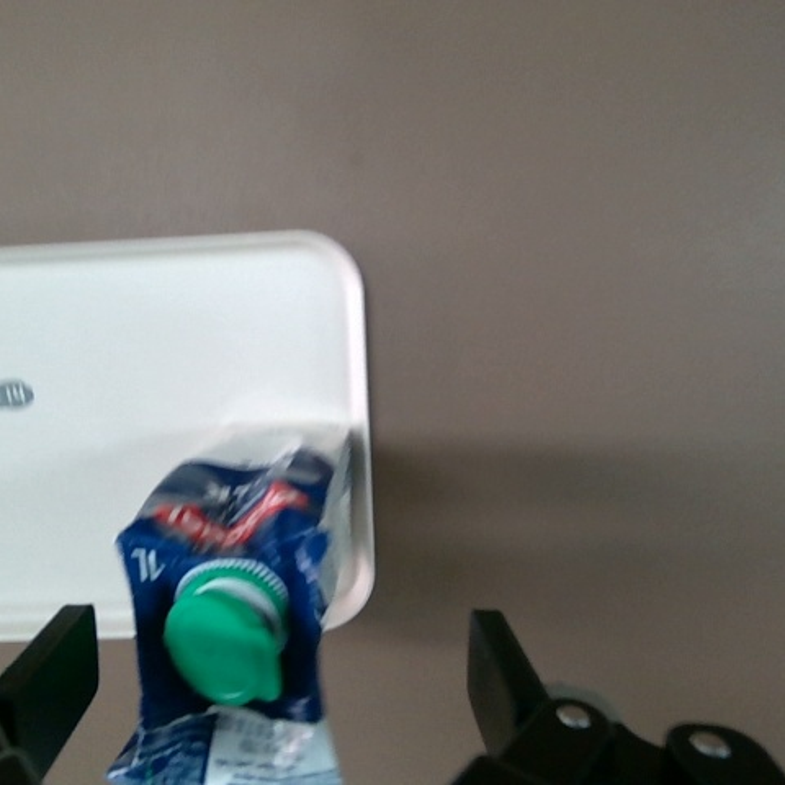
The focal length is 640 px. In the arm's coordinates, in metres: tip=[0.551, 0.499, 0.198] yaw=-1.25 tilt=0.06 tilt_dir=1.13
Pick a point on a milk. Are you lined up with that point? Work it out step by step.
Milk: pixel (234, 628)
Spot straight below the gripper: (292, 613)
Gap right in the image ~ -0.014 m
Gap up in the image ~ 0.000 m
Image right, in the arm's axes = (cos(yaw), sin(yaw)) = (cos(-1.25), sin(-1.25)) = (0.315, -0.949)
Image up, in the arm's axes = (-sin(yaw), cos(yaw)) = (0.949, 0.315)
Move = gap right * image right + gap up * image up = -0.014 * (0.315, -0.949) + 0.000 * (0.949, 0.315) = (-0.004, 0.013) m
New position = tip + move = (0.551, 0.499) + (-0.004, 0.013) = (0.547, 0.512) m
Distance to move = sqrt((-0.004)**2 + 0.013**2) = 0.014 m
Lined up (within 0.02 m)? 0.014 < 0.02, so yes
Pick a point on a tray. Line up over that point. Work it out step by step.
Tray: pixel (84, 426)
Spot straight below the gripper: (292, 613)
Gap right in the image ~ -0.137 m
Gap up in the image ~ 0.030 m
Image right, in the arm's axes = (cos(yaw), sin(yaw)) = (cos(-1.25), sin(-1.25)) = (0.315, -0.949)
Image up, in the arm's axes = (-sin(yaw), cos(yaw)) = (0.949, 0.315)
Move = gap right * image right + gap up * image up = -0.137 * (0.315, -0.949) + 0.030 * (0.949, 0.315) = (-0.015, 0.139) m
New position = tip + move = (0.551, 0.499) + (-0.015, 0.139) = (0.536, 0.638) m
Distance to move = sqrt((-0.015)**2 + 0.139**2) = 0.140 m
Lined up to begin with (within 0.02 m)? 0.140 >= 0.02, so no
